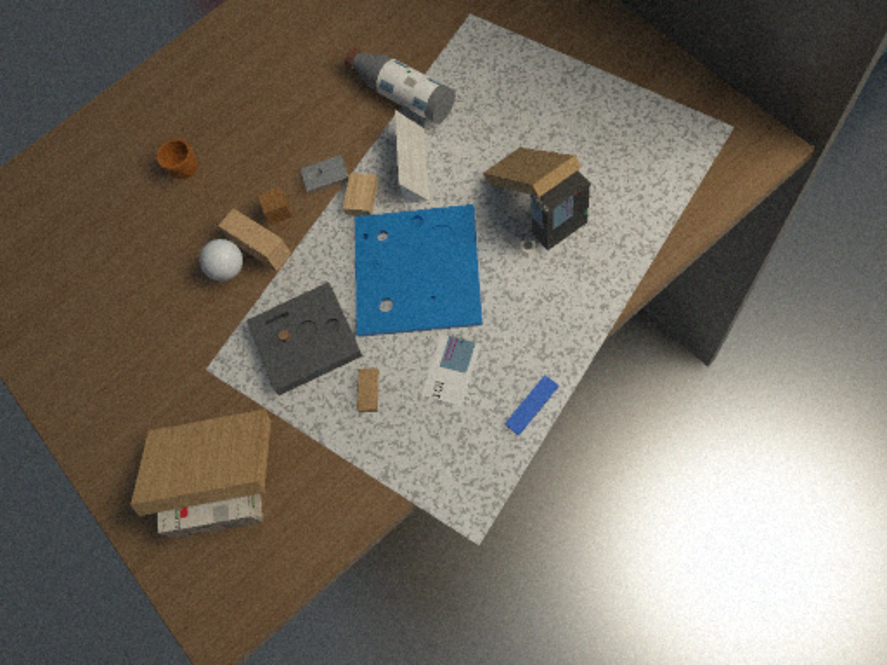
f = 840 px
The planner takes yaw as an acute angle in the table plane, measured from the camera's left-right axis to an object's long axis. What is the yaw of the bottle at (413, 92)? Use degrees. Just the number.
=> 36
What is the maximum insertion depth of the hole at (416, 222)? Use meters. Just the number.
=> 0.007
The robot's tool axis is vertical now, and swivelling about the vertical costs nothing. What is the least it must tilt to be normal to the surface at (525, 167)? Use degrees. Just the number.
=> 46
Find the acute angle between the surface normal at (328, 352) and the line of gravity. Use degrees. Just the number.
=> 1
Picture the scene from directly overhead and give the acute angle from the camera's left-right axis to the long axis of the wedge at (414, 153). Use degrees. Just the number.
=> 86
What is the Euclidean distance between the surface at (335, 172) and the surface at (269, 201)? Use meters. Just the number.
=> 0.103
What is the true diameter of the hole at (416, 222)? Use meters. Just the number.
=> 0.019
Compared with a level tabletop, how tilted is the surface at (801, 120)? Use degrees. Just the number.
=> 90
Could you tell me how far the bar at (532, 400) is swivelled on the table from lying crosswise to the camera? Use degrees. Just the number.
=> 50
